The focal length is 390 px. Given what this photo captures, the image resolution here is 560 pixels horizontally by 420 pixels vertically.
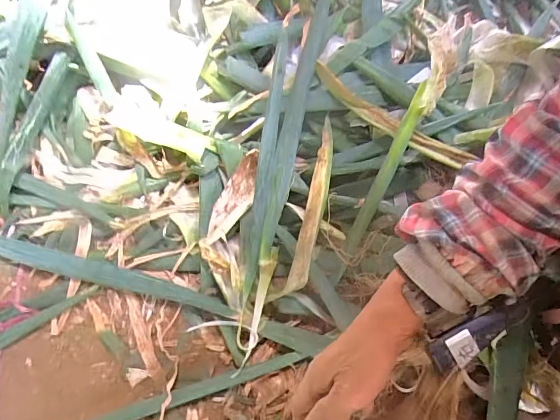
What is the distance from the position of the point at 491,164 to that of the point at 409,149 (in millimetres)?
239

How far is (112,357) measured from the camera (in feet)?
2.059

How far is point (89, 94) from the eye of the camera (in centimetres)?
73.3

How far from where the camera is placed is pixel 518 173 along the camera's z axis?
0.879 feet

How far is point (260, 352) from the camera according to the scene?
1.967 feet

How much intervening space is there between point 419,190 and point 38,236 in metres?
0.637

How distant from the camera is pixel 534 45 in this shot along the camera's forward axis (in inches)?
20.35

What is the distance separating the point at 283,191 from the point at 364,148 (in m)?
0.141

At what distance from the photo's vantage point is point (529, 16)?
2.964 ft

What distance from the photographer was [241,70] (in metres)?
0.668

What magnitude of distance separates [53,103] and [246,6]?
1.288 feet

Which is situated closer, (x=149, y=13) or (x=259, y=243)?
(x=259, y=243)

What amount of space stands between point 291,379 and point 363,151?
13.70 inches

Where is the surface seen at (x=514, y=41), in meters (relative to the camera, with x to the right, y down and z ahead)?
(0.335, -0.241, 0.537)

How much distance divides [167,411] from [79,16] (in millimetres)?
652

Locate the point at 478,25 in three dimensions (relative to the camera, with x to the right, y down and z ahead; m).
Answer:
(0.369, -0.344, 0.705)

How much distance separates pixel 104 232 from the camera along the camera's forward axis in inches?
28.34

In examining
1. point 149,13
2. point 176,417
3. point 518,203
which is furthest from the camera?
point 149,13

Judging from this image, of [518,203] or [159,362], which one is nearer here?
[518,203]

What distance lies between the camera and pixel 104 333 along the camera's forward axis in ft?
2.112

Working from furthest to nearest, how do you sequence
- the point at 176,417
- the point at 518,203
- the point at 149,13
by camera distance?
the point at 149,13
the point at 176,417
the point at 518,203

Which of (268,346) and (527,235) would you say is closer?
(527,235)

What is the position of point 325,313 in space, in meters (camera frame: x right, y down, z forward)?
(0.070, 0.155, 0.590)
